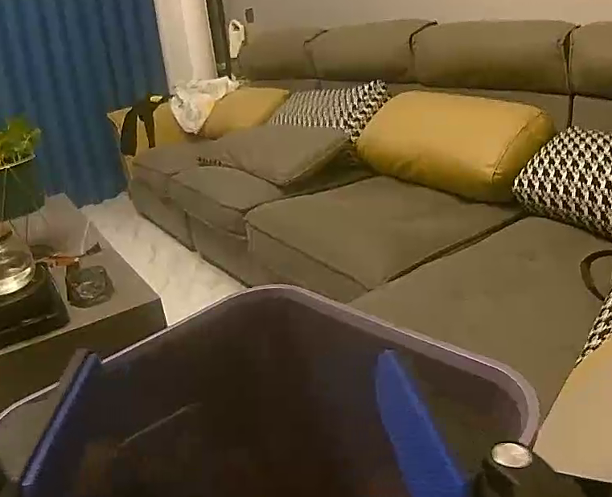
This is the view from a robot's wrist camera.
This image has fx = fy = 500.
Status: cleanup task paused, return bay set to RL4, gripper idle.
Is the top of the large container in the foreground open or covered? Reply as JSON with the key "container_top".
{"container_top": "open"}

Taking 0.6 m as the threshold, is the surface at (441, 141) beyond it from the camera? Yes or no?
Yes.

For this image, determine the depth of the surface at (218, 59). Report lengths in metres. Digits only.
3.15

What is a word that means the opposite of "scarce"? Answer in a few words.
Abundant

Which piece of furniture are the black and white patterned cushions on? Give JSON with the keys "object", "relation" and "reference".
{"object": "black and white patterned cushions", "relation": "on", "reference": "sofa"}

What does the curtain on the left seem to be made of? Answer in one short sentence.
The curtain seems to be made of fabric.

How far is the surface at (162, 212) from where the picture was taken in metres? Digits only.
2.24

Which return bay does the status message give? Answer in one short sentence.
The return bay is RL4.

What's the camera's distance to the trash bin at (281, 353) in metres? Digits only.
0.34

